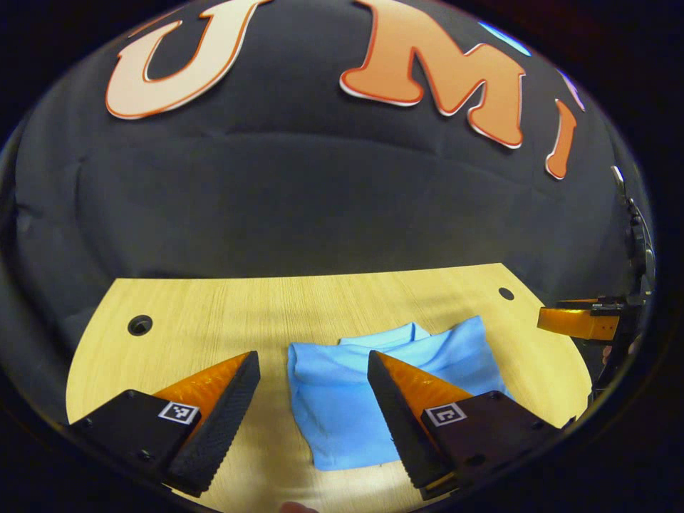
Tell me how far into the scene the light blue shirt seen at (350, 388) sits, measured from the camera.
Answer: Approx. 25.2 cm.
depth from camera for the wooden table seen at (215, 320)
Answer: Approx. 33.3 cm.
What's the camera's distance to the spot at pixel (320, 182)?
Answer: Approx. 30.1 cm.
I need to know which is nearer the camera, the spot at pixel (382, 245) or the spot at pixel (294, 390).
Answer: The spot at pixel (294, 390).
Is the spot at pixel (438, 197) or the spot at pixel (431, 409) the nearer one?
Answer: The spot at pixel (431, 409).
